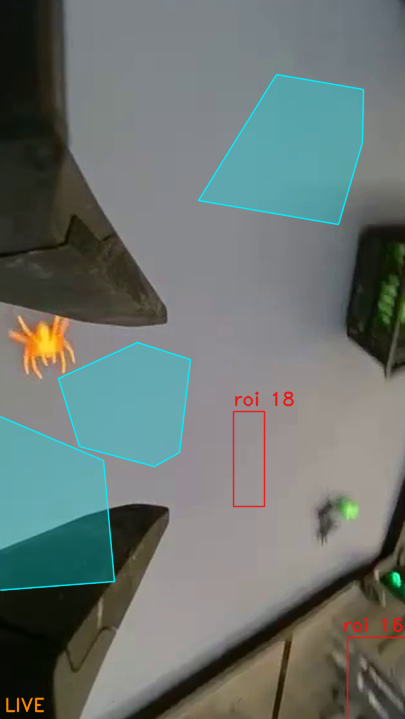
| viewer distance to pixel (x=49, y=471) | 9.3 inches |
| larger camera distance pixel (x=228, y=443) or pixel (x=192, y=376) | Pixel (x=228, y=443) |
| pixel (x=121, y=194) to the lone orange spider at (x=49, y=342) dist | 3.2 inches |
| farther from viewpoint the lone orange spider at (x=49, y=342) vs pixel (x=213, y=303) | Pixel (x=213, y=303) |
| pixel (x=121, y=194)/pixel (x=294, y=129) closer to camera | Pixel (x=121, y=194) |
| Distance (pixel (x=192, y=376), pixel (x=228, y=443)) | 2.9 inches |
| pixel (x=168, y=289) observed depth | 9.2 inches |
